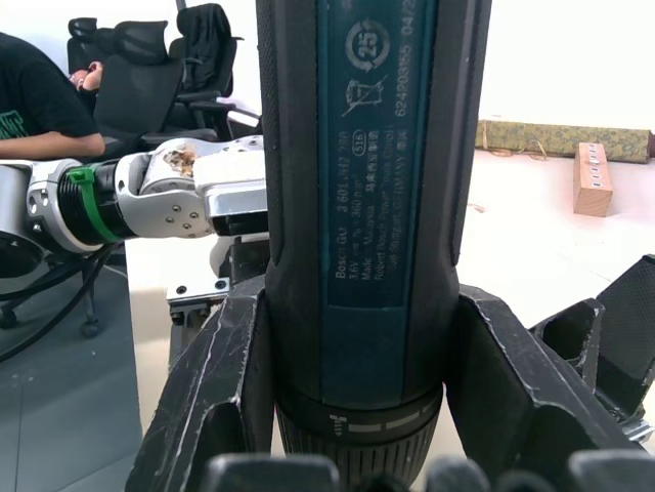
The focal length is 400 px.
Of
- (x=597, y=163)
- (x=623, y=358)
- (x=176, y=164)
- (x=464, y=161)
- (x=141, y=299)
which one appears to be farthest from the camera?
(x=597, y=163)

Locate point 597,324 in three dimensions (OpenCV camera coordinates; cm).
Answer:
(7.8, 2.4, 11.8)

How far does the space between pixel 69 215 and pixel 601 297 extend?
0.291 metres

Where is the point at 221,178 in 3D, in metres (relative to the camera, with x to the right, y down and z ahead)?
(-0.044, -0.025, 0.161)

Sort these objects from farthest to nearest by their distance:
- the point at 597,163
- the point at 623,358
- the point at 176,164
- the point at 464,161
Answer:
1. the point at 597,163
2. the point at 176,164
3. the point at 623,358
4. the point at 464,161

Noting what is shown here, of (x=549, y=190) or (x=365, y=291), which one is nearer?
(x=365, y=291)

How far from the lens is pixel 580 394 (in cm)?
5.7

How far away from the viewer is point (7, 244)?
25.6 centimetres

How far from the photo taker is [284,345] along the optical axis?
7.4 cm

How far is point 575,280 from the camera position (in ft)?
1.111

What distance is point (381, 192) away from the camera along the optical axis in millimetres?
60

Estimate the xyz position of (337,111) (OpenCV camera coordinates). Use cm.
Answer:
(0.1, -1.9, 5.8)

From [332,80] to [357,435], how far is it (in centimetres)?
6.3

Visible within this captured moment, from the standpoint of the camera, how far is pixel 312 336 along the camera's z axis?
2.75 inches

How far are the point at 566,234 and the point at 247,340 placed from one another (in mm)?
428

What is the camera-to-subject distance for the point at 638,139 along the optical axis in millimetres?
564

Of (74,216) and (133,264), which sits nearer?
(74,216)

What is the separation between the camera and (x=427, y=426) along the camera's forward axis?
0.271 feet

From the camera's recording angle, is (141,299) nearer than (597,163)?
Yes

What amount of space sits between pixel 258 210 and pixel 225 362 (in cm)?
10.8

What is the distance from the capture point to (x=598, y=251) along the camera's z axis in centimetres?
37.8

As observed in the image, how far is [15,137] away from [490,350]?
140.6 centimetres

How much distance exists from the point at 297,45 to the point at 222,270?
0.534 feet
